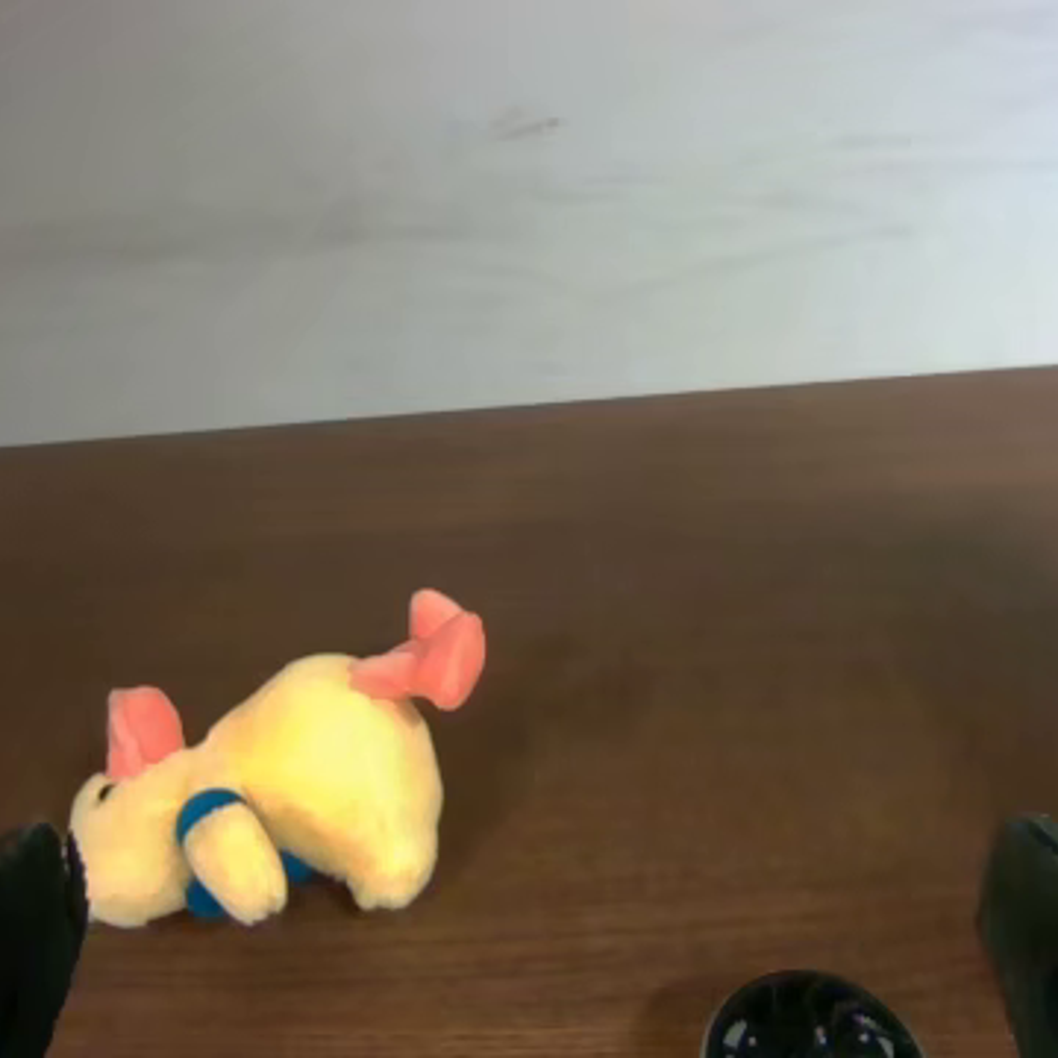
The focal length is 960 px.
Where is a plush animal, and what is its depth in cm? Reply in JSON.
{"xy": [304, 794], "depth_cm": 28.3}
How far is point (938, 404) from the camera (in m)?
0.566
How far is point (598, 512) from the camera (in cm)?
49.6
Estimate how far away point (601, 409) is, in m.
0.608
